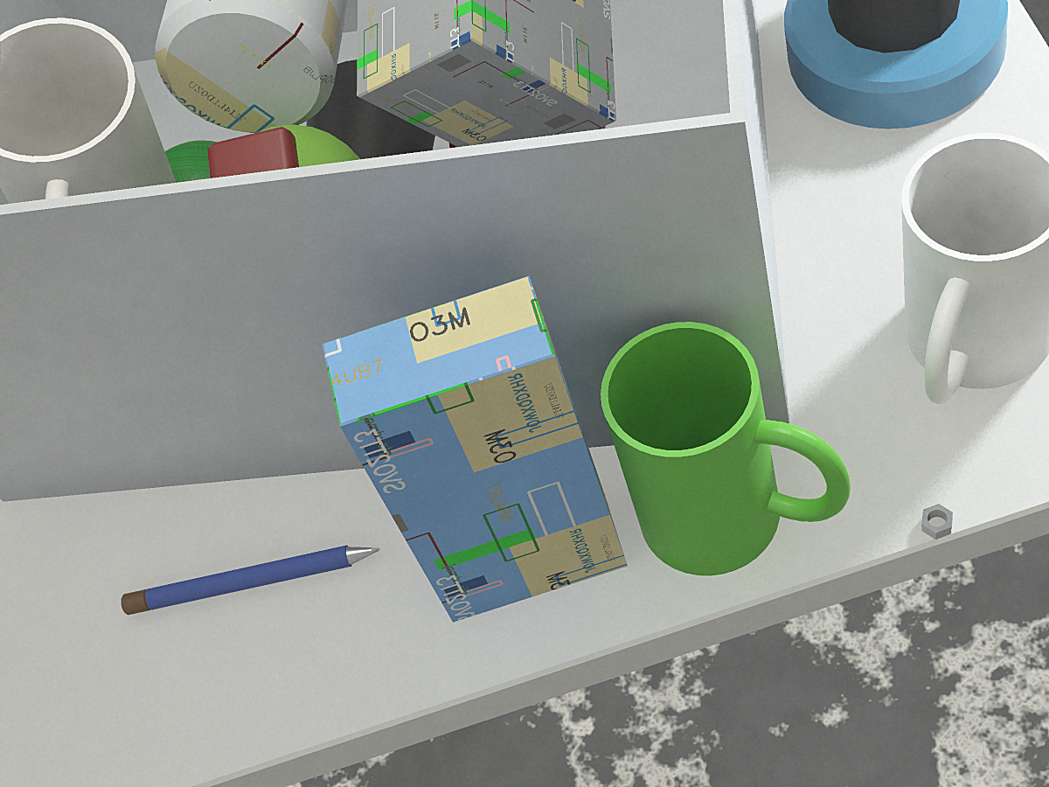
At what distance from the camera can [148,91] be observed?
1.004m

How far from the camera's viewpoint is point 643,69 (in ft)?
3.061

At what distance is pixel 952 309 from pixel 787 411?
4.03 inches

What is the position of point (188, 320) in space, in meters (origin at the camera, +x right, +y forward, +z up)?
(-0.144, 0.729, 0.031)

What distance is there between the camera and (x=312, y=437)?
81.2cm

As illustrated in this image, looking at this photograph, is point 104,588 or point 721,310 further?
point 104,588

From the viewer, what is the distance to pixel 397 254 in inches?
27.08

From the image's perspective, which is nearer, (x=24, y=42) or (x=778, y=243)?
(x=24, y=42)

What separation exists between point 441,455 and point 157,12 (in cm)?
44.0

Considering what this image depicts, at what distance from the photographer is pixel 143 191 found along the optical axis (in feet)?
2.165

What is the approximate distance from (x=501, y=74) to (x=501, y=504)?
0.584ft

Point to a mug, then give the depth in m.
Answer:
(717, 480), 0.697 m

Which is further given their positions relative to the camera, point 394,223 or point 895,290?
point 895,290

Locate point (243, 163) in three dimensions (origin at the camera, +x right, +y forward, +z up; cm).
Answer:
(-12.5, 75.6, 10.2)

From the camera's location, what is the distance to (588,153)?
2.076 feet

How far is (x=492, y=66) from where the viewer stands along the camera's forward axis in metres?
0.697

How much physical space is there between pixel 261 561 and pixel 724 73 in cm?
36.0

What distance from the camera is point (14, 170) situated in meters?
0.755

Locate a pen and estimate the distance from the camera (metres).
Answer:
(243, 578), 0.805 metres
